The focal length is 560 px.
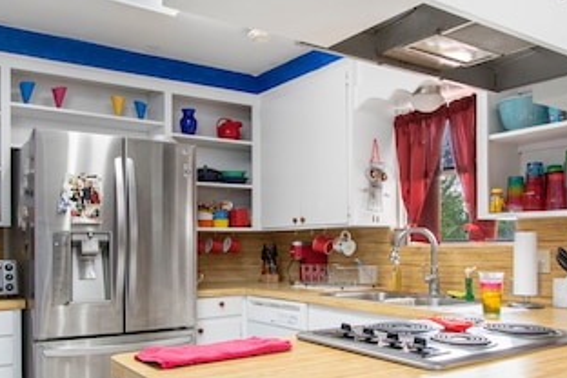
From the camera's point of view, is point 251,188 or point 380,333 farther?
point 251,188

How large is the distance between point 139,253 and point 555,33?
7.79 ft

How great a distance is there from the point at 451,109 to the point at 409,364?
2.27 meters

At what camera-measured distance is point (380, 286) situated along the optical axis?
3.64 m

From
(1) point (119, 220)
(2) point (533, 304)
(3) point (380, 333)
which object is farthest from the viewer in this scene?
(1) point (119, 220)

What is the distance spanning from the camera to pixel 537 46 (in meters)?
1.58

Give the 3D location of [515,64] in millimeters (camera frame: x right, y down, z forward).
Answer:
(738, -387, 1871)

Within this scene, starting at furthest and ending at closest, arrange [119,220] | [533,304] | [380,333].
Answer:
1. [119,220]
2. [533,304]
3. [380,333]

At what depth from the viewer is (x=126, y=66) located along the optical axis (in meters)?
3.90

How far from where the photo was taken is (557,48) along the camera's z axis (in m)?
1.45

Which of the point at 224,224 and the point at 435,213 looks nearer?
the point at 435,213

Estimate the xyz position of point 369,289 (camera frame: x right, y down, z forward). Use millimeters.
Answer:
(552, 658, 3564)

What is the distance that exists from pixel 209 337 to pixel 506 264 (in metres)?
1.85

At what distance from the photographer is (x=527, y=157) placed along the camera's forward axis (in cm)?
290

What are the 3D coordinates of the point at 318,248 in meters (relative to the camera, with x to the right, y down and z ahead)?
(0.25, 0.43, 3.95)

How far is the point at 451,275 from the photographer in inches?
126

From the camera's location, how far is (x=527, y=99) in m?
2.55

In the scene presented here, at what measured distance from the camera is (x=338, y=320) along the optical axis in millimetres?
2964

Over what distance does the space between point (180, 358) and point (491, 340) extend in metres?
0.85

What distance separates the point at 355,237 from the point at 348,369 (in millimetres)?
2704

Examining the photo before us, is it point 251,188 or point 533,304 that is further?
point 251,188

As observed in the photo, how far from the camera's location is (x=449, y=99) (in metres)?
3.30

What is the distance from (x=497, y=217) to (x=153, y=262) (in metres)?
1.85
